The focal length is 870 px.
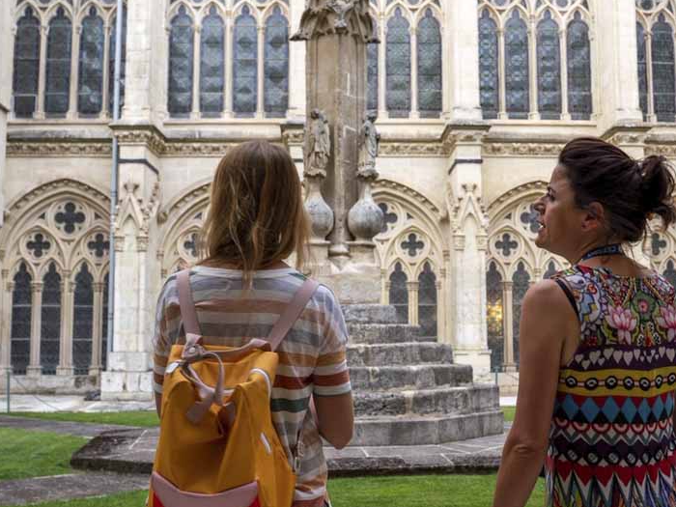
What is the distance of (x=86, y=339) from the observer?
2193 cm

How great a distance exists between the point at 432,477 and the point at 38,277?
1640cm

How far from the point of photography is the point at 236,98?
22.6m

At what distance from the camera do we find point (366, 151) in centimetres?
1026

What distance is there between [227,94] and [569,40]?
9.22 meters

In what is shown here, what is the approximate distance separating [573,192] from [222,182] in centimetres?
99

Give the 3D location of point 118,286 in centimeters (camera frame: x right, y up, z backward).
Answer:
(-497, -74, -2016)

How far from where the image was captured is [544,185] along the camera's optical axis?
21485 mm

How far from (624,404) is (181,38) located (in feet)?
72.0

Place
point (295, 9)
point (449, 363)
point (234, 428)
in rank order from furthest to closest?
1. point (295, 9)
2. point (449, 363)
3. point (234, 428)

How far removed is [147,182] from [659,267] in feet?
43.0

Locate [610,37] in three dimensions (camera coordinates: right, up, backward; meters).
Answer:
(6.98, 5.54, -21.55)

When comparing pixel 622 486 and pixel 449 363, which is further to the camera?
pixel 449 363

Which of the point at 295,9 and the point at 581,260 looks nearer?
the point at 581,260

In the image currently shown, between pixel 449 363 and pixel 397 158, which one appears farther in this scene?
pixel 397 158

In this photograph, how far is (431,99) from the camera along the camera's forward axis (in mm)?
22397

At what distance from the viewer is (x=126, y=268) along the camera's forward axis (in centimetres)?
2007

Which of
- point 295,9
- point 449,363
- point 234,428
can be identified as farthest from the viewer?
point 295,9

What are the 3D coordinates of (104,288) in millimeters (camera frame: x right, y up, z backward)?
(-5768, -853, -22054)

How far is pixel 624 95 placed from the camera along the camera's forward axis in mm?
20929

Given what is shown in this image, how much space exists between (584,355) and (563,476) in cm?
34

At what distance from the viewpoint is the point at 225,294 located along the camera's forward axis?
2.40 metres

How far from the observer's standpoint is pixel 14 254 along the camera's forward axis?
2189 cm
